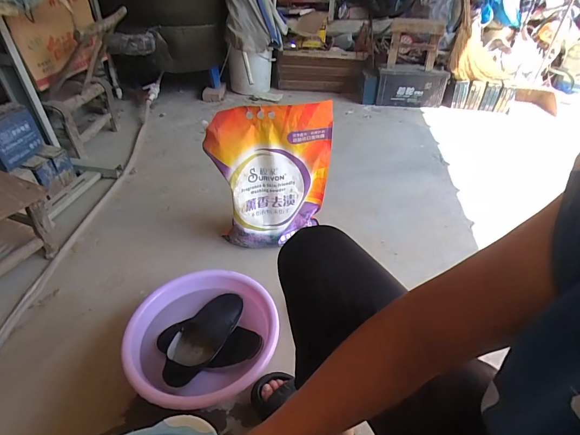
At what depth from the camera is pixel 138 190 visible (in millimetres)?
1466

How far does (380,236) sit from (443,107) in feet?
4.610

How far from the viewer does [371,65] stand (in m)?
2.431

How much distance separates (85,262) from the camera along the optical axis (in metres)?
1.121

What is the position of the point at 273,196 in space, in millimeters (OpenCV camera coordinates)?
(-50, -64, 1039)

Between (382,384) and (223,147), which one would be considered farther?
(223,147)

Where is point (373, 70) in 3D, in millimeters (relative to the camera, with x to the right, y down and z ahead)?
(590, -1040, 2434)

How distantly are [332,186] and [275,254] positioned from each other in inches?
19.36

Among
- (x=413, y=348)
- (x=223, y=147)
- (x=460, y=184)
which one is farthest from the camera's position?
(x=460, y=184)

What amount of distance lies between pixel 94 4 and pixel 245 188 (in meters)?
1.713

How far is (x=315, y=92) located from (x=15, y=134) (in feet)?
6.130

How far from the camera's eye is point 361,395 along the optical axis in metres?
0.334

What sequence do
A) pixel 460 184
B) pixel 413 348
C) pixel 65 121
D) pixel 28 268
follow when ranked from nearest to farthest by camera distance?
pixel 413 348 < pixel 28 268 < pixel 65 121 < pixel 460 184

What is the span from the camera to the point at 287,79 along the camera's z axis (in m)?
2.487

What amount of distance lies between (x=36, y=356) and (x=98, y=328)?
0.144 metres

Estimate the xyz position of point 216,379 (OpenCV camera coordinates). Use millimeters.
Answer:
(-167, 366, 782)

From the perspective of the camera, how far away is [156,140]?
1.822 metres

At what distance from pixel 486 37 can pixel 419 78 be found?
1.827 ft

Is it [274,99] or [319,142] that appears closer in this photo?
[319,142]

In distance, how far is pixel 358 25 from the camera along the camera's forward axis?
2572 millimetres

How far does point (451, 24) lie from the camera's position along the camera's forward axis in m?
2.171

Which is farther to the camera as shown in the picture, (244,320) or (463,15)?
(463,15)

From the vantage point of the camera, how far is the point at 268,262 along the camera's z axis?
1129 mm
